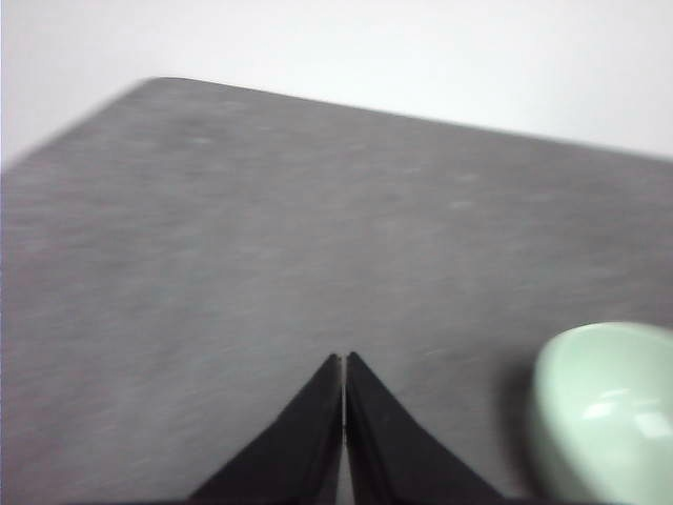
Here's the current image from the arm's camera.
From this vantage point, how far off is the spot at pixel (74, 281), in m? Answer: Somewhere near 0.313 m.
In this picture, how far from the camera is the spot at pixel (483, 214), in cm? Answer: About 49.2 cm.
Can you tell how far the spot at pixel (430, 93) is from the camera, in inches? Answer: It's 27.6 in away.
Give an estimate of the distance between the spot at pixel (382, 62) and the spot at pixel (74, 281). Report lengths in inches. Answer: Straight line: 20.4 in.
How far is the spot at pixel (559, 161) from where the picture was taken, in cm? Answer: Its depth is about 66.4 cm.
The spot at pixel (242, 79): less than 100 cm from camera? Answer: Yes
